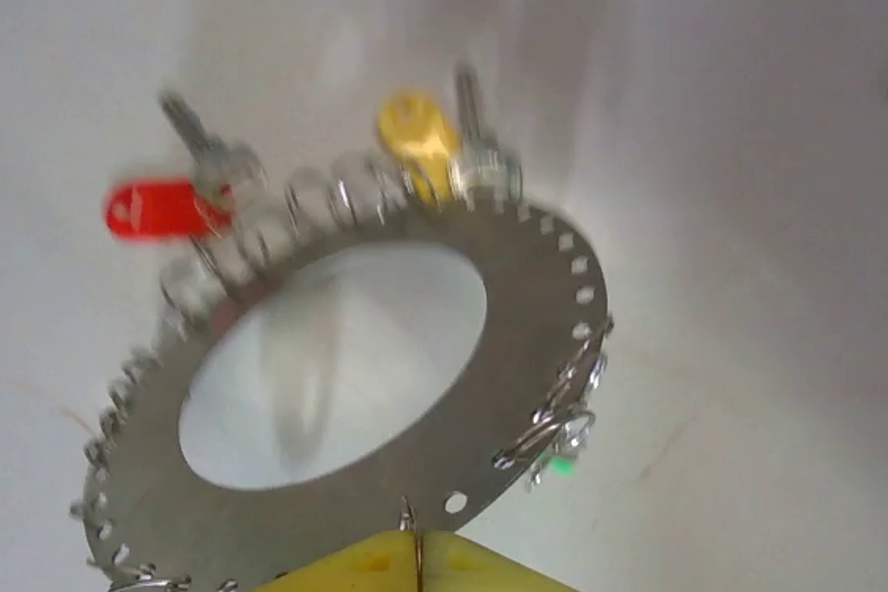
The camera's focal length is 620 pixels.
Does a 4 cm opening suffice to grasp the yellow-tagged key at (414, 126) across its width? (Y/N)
Y

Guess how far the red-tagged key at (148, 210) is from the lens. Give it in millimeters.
220 mm

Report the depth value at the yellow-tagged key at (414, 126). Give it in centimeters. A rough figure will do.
21 cm

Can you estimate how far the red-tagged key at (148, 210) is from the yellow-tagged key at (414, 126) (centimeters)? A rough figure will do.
10 cm

